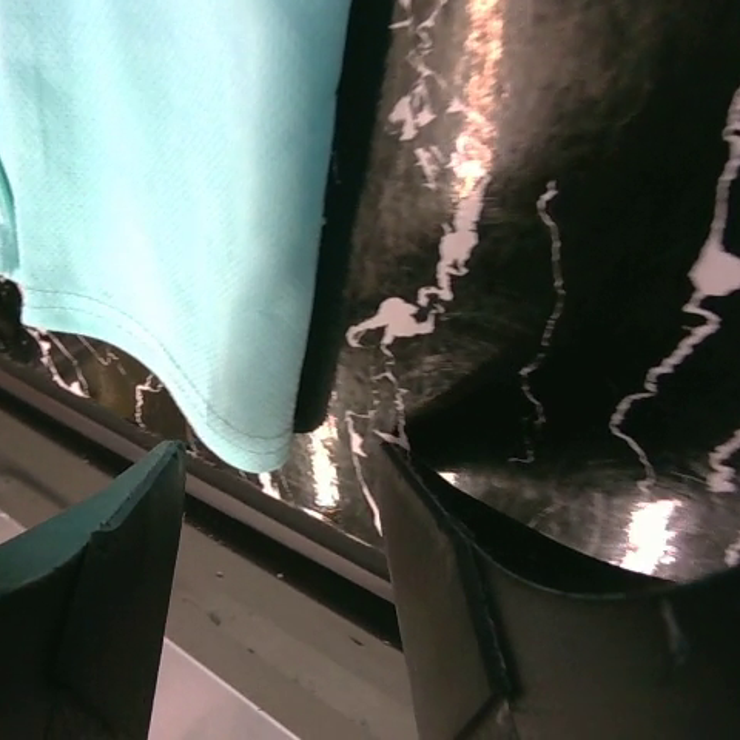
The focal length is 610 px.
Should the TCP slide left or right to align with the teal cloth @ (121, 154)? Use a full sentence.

The teal cloth @ (121, 154) lies to the gripper's left.

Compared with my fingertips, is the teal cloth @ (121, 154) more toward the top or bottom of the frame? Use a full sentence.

The teal cloth @ (121, 154) is nearer the top of the frame than the fingertips.

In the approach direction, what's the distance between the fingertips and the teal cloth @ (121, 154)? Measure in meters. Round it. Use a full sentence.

The axial distance from the jaws to the teal cloth @ (121, 154) is 0.05 meters.

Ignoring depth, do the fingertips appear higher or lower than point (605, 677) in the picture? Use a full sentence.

The fingertips are higher in the picture.

